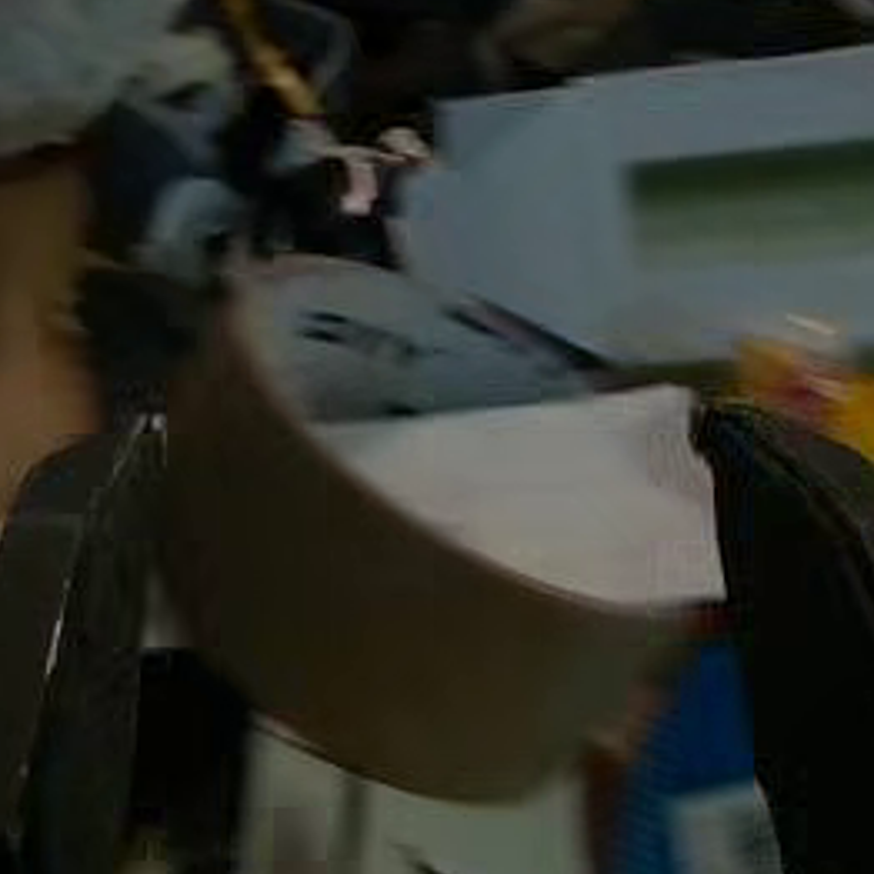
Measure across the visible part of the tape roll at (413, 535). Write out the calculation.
Physical size ≈ 7.4 cm
Opposite edges: (174, 400), (644, 666)
Size in the image = √((644 - 174)² + (666 - 400)²) = 540 px
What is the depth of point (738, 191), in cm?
25.5
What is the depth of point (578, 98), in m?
0.263
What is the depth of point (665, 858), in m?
0.181
